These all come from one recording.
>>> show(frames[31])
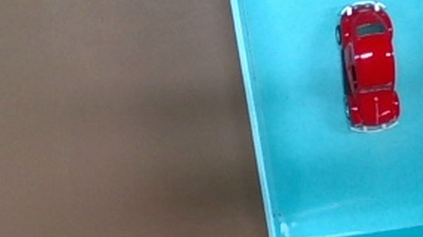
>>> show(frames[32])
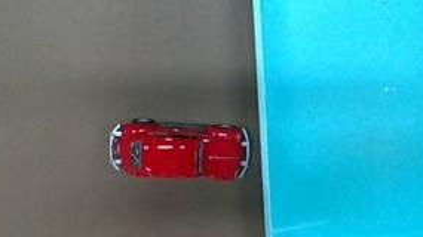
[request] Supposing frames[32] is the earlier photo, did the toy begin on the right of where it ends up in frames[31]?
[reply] No.
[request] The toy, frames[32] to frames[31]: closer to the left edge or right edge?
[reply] Right edge.
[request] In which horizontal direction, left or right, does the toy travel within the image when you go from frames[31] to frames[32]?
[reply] Left.
